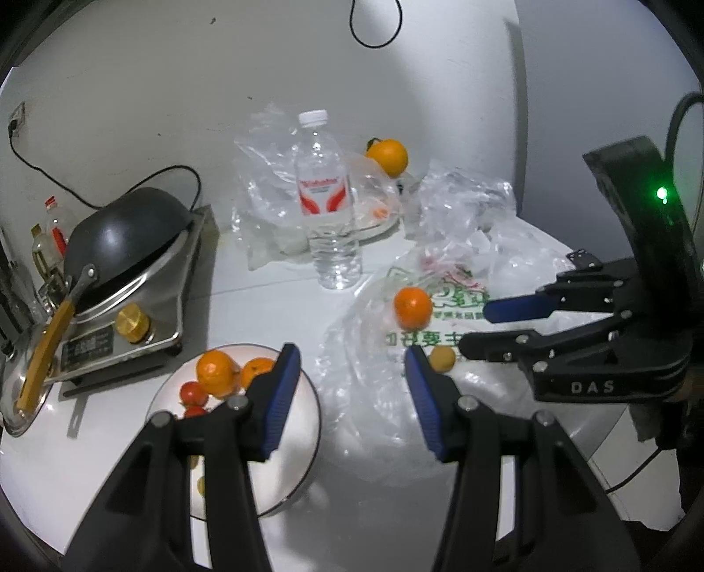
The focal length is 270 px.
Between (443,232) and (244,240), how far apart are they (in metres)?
0.29

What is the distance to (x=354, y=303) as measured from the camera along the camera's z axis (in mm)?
263

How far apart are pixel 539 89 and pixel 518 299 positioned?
614mm

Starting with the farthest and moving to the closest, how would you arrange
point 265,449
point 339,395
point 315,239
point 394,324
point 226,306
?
point 226,306
point 315,239
point 394,324
point 339,395
point 265,449

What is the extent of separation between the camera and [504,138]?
2.324ft

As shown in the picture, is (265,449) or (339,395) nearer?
(265,449)

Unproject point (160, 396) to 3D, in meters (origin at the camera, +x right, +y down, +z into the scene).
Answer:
(-0.190, 0.113, 0.204)

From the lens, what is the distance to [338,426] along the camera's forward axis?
0.20 meters

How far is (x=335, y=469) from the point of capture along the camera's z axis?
176 mm

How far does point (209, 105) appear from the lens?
0.44 meters

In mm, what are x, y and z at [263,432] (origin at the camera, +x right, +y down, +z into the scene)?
(-26, 45, 69)

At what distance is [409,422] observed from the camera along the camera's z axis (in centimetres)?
20.0

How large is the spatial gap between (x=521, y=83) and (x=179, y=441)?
1141 millimetres

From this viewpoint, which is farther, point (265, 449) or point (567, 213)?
point (567, 213)

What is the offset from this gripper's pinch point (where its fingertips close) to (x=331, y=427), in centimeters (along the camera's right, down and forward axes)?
(-1.5, 8.5, 7.4)

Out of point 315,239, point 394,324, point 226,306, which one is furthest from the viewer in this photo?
point 226,306

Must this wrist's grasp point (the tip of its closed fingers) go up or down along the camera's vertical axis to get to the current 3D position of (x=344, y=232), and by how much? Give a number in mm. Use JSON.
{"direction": "up", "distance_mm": 97}

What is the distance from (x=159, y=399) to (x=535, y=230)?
644 millimetres

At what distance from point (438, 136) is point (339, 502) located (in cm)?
80.8

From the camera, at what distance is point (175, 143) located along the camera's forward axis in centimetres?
45.7

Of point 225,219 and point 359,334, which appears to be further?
point 225,219

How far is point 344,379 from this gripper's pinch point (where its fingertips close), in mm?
118

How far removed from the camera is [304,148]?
27.3 cm

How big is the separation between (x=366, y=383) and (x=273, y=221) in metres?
0.26

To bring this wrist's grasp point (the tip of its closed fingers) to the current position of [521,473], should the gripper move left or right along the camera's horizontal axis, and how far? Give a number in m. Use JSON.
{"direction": "right", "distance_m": 0.047}

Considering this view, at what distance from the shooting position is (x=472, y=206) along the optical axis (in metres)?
0.31

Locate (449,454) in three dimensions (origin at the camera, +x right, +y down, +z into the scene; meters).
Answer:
(0.028, 0.047, 0.061)
